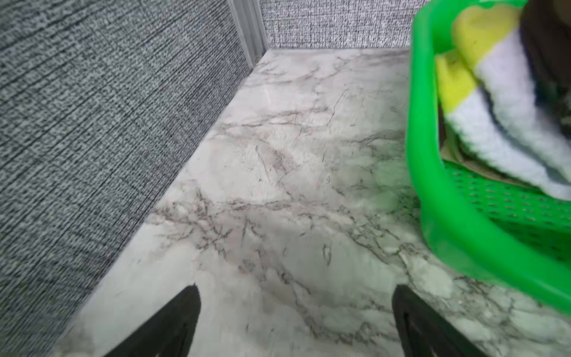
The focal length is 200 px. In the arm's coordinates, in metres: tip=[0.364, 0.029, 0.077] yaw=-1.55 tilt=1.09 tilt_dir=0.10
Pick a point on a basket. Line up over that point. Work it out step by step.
Basket: pixel (433, 185)
Where the gripper would land: (305, 309)
Gap right in the picture ≈ 0.068 m
Gap up in the picture ≈ 0.038 m
Picture right, in the arm's axes = (cos(yaw), sin(yaw)) = (cos(-1.55), sin(-1.55)) = (0.021, -1.000)
Picture up, in the arm's axes = (-sin(yaw), cos(yaw)) = (1.000, 0.021)
Move = gap right * picture right + gap up * picture up = 0.068 * (0.021, -1.000) + 0.038 * (1.000, 0.021) = (0.039, -0.067) m
Goal = tip + move = (0.364, 0.029) + (0.039, -0.067) = (0.403, -0.038) m
Length of the move = sqrt(0.039^2 + (-0.067)^2) = 0.078 m
Lined up already (within 0.02 m)? 0.078 >= 0.02, so no
